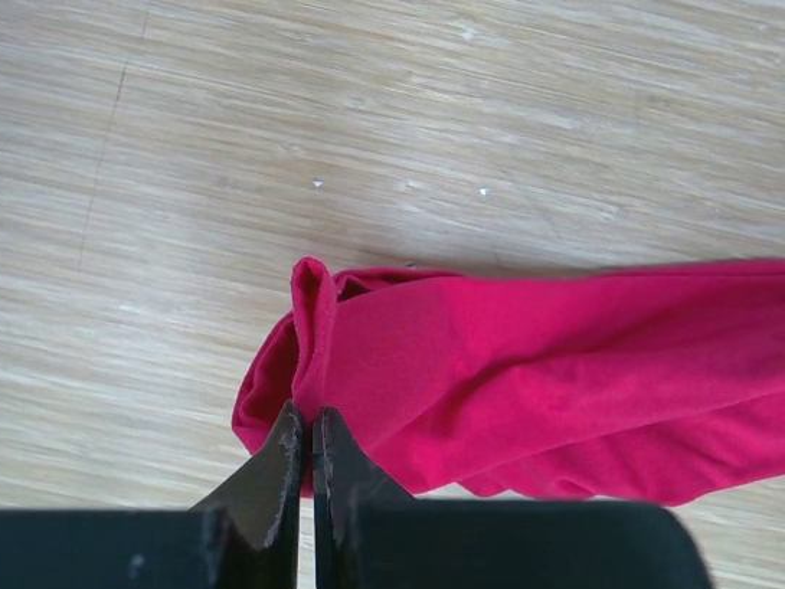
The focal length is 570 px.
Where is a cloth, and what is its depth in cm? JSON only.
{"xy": [630, 385], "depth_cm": 27.3}
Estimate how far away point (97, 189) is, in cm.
28.1
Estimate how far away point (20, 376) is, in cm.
30.7
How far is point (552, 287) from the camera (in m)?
0.276
